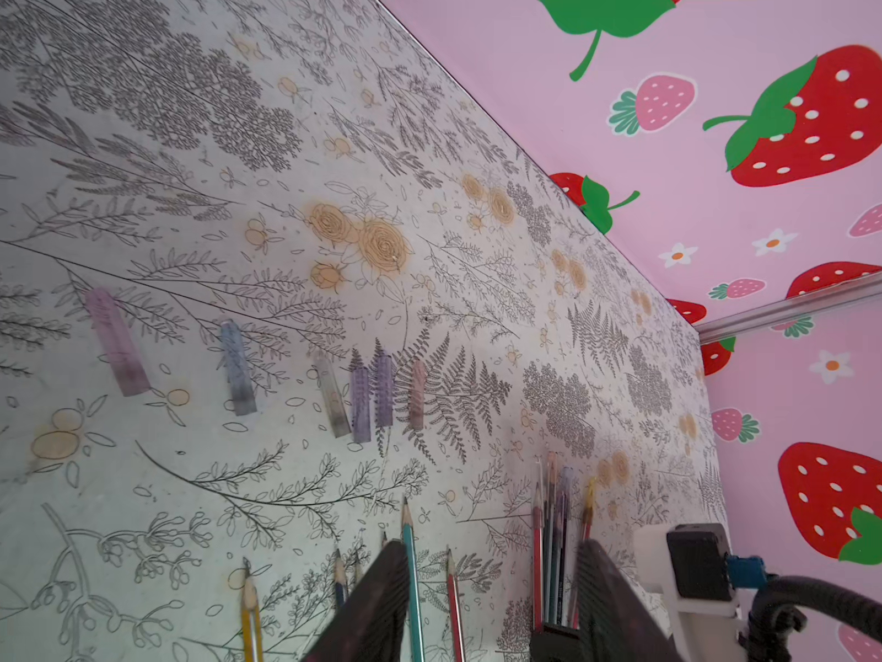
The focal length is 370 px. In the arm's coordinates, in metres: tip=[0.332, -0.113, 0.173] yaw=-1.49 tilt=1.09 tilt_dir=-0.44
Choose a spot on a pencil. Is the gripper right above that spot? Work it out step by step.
Pencil: pixel (405, 516)
Going straight down, the gripper lands at: (295, 534)
Gap right in the picture ≈ 0.066 m
Gap up in the picture ≈ 0.009 m
Picture right, in the arm's axes = (cos(yaw), sin(yaw)) = (cos(-1.49), sin(-1.49)) = (0.081, -0.997)
Picture up, in the arm's axes = (-sin(yaw), cos(yaw)) = (0.997, 0.081)
Move = gap right × picture right + gap up × picture up = 0.066 × (0.081, -0.997) + 0.009 × (0.997, 0.081) = (0.014, -0.065) m
Target = tip + move = (0.332, -0.113) + (0.014, -0.065) = (0.346, -0.178) m
Distance to move = √(0.014² + (-0.065)²) = 0.066 m
Lined up (within 0.02 m)? 0.066 ≥ 0.02, so no
